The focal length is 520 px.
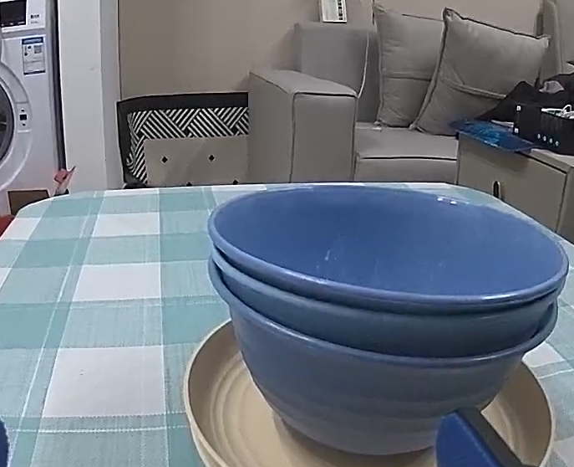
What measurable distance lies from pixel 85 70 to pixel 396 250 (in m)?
1.354

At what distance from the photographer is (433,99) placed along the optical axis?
1719mm

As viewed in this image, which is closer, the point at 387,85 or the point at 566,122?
the point at 566,122

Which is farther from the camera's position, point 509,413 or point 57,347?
point 57,347

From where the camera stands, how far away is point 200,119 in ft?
6.533

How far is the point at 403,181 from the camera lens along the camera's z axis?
1429 millimetres

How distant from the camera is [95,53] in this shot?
4.469ft

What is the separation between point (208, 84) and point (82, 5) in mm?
726

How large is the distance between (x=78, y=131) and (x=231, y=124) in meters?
0.729

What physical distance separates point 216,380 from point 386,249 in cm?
12.0

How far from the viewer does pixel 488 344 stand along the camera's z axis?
16.9 cm

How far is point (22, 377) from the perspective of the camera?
295 millimetres

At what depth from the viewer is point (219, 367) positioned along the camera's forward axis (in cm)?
27.9

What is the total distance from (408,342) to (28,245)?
0.459m

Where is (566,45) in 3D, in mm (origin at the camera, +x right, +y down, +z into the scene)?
(1335, -883, 2041)

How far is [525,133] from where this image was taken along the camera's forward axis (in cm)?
103.5

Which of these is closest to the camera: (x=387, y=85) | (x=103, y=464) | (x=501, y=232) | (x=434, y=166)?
(x=103, y=464)

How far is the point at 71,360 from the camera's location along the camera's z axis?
1.050ft

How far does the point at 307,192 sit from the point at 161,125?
70.84 inches

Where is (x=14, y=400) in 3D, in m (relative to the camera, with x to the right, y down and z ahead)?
(-0.167, 0.103, 0.273)

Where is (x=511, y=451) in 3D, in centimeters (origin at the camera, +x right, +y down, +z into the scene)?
(4.9, 4.5, 9.5)

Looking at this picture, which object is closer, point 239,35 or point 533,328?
point 533,328

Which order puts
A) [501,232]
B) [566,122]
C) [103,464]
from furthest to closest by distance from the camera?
[566,122] → [501,232] → [103,464]
